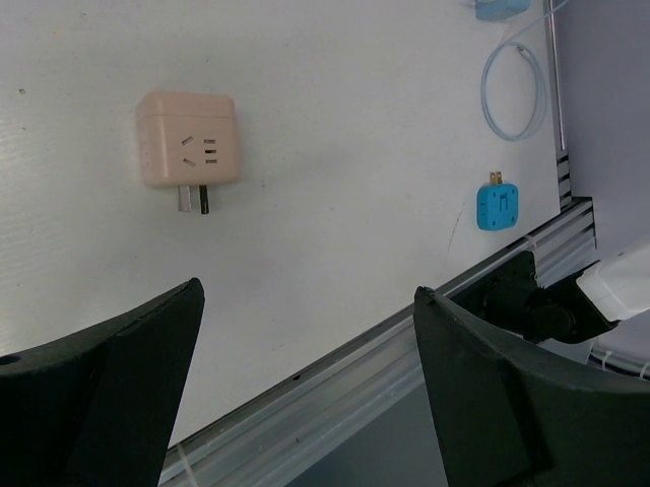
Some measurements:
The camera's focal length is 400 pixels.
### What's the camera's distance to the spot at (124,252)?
11 inches

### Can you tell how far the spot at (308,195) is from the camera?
14 inches

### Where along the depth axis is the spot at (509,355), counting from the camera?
3 inches

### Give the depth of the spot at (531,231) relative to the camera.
23 inches

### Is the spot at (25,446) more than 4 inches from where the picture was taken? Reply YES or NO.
NO

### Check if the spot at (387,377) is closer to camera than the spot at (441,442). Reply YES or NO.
NO

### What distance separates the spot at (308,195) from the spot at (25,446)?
12 inches

